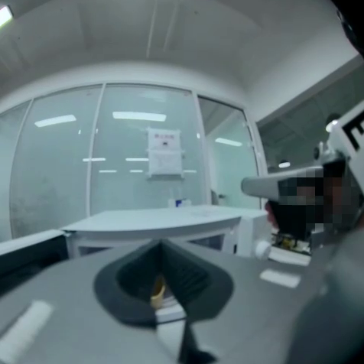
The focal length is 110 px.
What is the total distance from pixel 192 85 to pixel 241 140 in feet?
3.44

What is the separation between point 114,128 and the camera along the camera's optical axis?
2.954ft

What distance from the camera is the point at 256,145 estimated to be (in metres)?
1.54

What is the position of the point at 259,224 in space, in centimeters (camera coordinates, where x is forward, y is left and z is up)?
(22.2, -16.7, -8.7)

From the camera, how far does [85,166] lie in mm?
771

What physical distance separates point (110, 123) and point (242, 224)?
1221 mm

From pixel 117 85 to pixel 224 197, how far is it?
231.2 centimetres

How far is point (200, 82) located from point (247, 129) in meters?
0.97

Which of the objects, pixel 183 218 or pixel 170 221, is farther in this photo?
pixel 183 218

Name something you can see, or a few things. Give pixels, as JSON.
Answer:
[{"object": "yellowish container", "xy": [157, 292]}]

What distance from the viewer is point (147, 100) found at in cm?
105.8

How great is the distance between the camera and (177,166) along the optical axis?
107.2cm

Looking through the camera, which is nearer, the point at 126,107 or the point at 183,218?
the point at 183,218

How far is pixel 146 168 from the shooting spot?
96.9cm

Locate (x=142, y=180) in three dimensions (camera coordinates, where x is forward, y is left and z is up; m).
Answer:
(0.944, 0.342, 0.017)

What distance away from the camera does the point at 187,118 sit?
119.4 centimetres

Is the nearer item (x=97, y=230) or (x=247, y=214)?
(x=97, y=230)

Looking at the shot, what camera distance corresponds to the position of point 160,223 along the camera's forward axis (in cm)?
20.5
